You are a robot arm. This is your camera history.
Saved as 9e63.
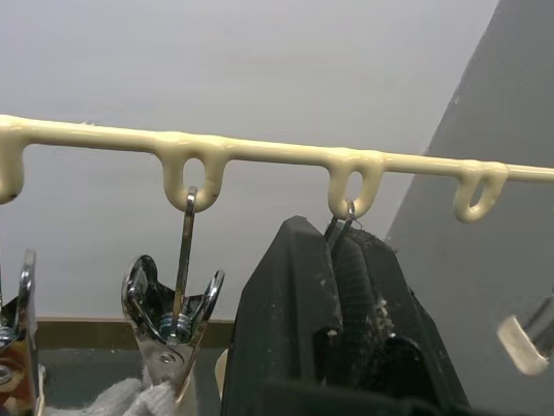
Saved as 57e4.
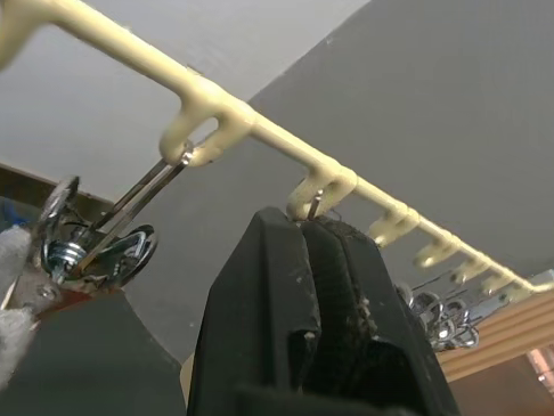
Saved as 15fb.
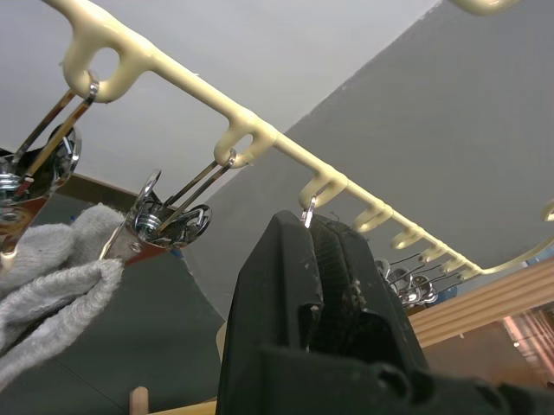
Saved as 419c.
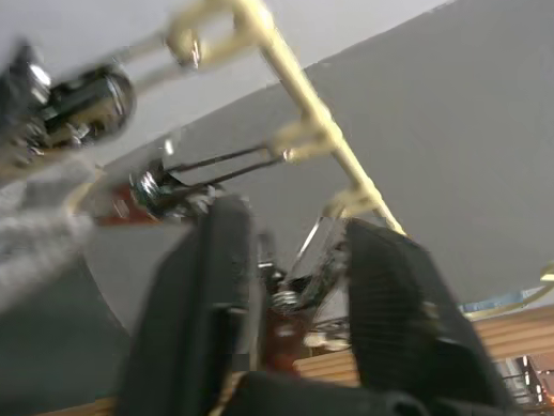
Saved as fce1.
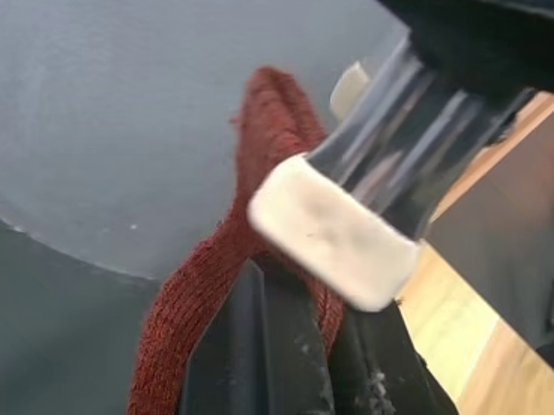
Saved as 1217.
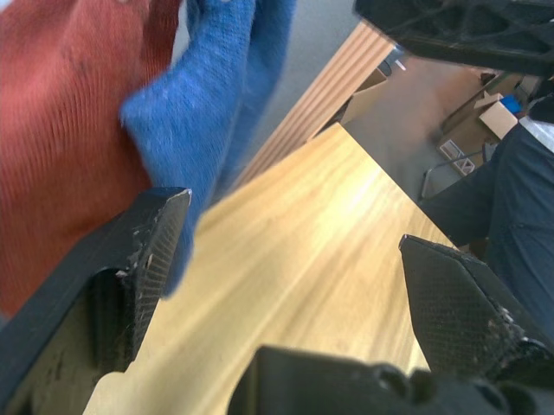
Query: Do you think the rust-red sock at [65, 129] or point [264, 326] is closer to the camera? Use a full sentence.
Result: Out of the rust-red sock at [65, 129] and point [264, 326], closest to the camera is the rust-red sock at [65, 129].
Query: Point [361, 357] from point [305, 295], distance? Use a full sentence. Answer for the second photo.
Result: The vector from point [361, 357] to point [305, 295] has a length of 1.2 cm.
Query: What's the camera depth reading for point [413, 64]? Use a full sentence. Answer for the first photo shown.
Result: The estimated depth of point [413, 64] from the camera is 60.4 cm.
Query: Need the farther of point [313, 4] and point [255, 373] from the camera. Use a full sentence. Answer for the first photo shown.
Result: When point [313, 4] and point [255, 373] are compared by camera distance, the farther is point [313, 4].
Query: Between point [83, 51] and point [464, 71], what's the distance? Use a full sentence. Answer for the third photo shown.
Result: The vector from point [83, 51] to point [464, 71] has a length of 67.7 cm.
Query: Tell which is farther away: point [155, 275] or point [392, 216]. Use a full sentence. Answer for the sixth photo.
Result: Of point [155, 275] and point [392, 216], the more remote from the camera is point [392, 216].
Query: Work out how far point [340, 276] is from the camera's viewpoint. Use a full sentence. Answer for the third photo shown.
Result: Point [340, 276] is at a depth of 7.3 cm.
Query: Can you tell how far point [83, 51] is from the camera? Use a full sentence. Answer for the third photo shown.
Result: Measured from the camera, point [83, 51] is 7.0 cm away.
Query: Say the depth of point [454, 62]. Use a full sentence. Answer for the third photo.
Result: The estimated depth of point [454, 62] from the camera is 61.3 cm.
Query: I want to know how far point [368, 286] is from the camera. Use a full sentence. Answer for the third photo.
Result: Point [368, 286] is at a depth of 7.1 cm.
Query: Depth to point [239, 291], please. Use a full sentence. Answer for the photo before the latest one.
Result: From the lens, point [239, 291] is about 7.6 cm away.
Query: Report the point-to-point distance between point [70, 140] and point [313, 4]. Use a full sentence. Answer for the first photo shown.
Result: From point [70, 140] to point [313, 4] it is 49.9 cm.
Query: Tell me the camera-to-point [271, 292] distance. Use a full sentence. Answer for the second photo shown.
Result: From where the picture was taken, point [271, 292] is about 6.6 cm away.
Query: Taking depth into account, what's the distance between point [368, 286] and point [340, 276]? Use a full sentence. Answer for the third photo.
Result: The actual distance between point [368, 286] and point [340, 276] is close to 0.6 cm.
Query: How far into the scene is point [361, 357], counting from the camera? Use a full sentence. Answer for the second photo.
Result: The range from the camera to point [361, 357] is 6.4 cm.
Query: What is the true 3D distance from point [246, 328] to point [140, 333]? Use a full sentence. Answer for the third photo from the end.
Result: From point [246, 328] to point [140, 333] it is 1.6 cm.
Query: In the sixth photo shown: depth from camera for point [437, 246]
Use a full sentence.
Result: The z-distance from the camera to point [437, 246] is 8.9 cm.
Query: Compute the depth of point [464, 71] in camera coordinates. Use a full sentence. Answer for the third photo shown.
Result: The z-distance from the camera to point [464, 71] is 59.8 cm.
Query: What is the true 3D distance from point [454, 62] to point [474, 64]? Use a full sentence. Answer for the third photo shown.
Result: distance from point [454, 62] to point [474, 64] is roughly 3.6 cm
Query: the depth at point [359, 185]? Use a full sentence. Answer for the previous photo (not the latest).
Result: Measured from the camera, point [359, 185] is 6.6 cm away.
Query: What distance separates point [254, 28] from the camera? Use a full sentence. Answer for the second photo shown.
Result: Point [254, 28] lies at roughly 78.6 cm from the camera.
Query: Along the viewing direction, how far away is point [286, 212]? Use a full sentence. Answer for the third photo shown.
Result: Relative to the camera, point [286, 212] sits at a depth of 8.7 cm.
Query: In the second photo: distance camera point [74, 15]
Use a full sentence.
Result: The estimated depth of point [74, 15] from the camera is 7.4 cm.
